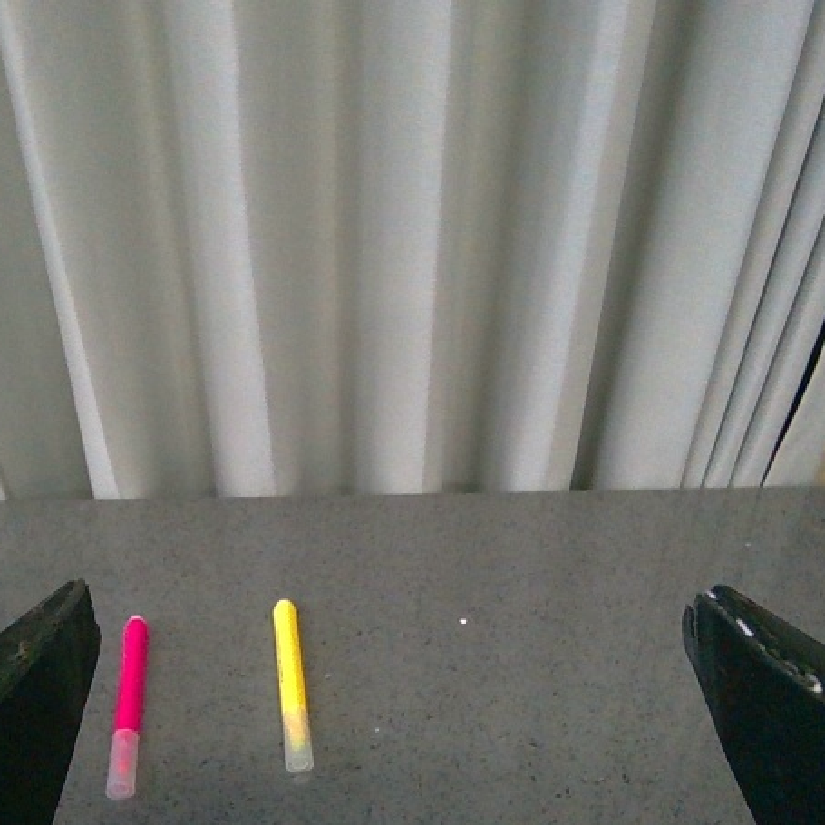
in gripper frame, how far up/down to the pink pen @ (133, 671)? Down 29 cm.
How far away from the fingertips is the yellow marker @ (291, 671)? 38 cm.
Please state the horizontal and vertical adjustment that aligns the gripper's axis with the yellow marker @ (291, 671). Left 3 cm / down 29 cm.
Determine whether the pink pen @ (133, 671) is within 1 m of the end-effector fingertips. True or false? True.
